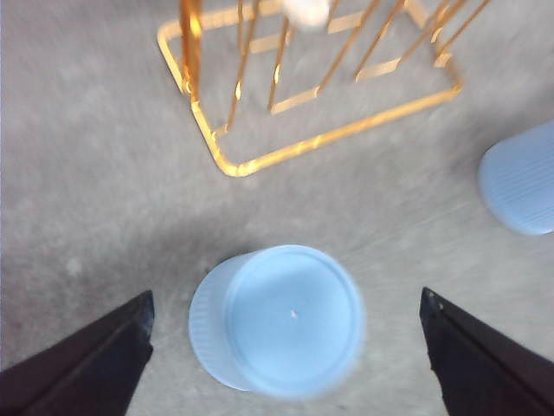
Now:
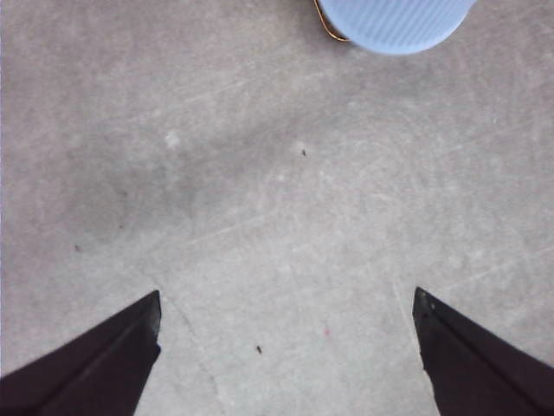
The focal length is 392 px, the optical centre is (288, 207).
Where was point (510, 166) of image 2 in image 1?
[388, 271]
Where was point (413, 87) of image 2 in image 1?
[299, 209]
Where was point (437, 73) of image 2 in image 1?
[318, 197]
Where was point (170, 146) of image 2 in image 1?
[71, 273]
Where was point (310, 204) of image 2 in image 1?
hidden
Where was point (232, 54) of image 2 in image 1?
[138, 187]
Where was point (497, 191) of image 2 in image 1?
[381, 293]
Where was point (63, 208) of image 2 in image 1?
out of view
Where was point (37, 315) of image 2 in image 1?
out of view
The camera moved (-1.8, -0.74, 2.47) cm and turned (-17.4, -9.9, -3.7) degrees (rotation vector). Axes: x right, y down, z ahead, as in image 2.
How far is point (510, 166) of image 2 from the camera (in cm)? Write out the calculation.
Same point in image 1: (388, 271)
Lens distortion: small
With the camera's turn undone = (388, 271) rotated by (17.4, 9.9, 3.7) degrees = (463, 160)
Parallax in x = 463 - 510 = -47 px
Pixels from centre = 463 - 288 = 175 px
Depth = (focal length · move right - pixels from centre · move ahead) / parallax = (392 · (-1.8) - 175 · 2.47) / (-47) = (-705.6 - 432.25) / (-47) = -1137.85 / (-47) = 24.2 cm
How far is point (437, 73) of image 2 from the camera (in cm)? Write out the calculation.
Same point in image 1: (318, 197)
Lens distortion: small
With the camera's turn undone = (318, 197) rotated by (17.4, 9.9, 3.7) degrees = (397, 75)
Parallax in x = 397 - 437 = -40 px
Pixels from centre = 397 - 288 = 109 px
Depth = (focal length · move right - pixels from centre · move ahead) / parallax = (392 · (-1.8) - 109 · 2.47) / (-40) = (-705.6 - 269.23) / (-40) = -974.83 / (-40) = 24.4 cm
